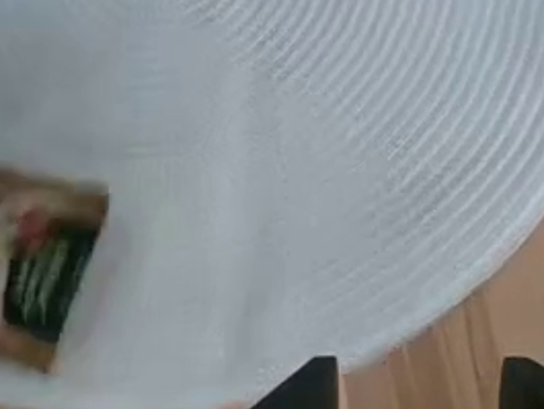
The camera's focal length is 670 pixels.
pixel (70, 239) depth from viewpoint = 24.9 cm
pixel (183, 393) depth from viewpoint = 22.3 cm
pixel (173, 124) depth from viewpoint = 25.9 cm
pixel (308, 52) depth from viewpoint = 25.7 cm
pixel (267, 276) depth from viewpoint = 23.1 cm
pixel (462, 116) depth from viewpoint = 23.6 cm
